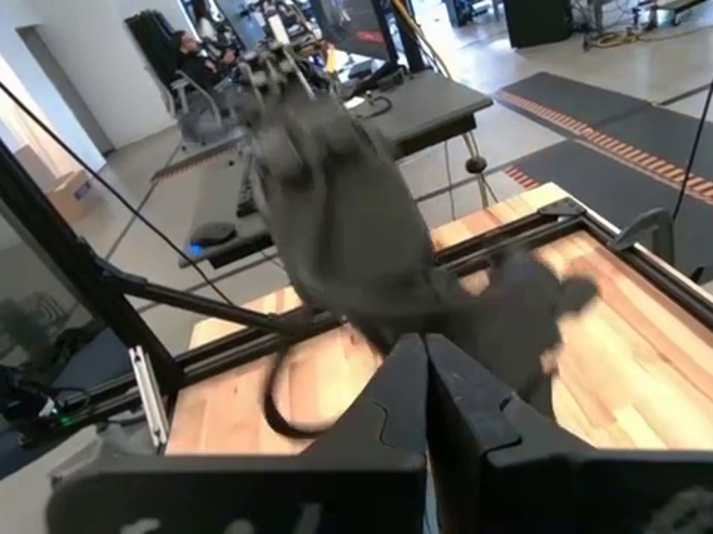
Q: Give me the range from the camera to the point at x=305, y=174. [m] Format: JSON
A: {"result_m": 0.19}
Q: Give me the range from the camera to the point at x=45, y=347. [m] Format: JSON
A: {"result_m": 1.75}
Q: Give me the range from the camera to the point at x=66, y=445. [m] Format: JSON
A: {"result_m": 2.14}
